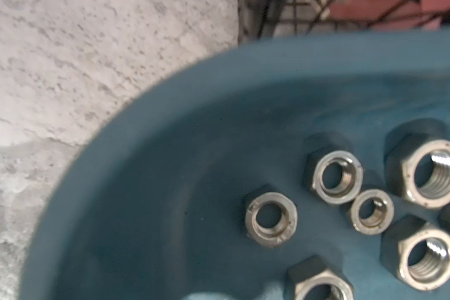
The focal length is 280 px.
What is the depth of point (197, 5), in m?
0.096
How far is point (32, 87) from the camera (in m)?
0.097
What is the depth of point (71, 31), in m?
0.095
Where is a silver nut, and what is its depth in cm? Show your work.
Location: (412, 237)
Opposite edges: (402, 281), (434, 226)
Apparent size = sqrt((434 - 402)**2 + (281 - 226)**2) = 64 px
Physical size ~ 2.3 cm
Distance from the camera = focal length * physical size / apparent size = 280 * 2.3 / 64 = 10.1 cm
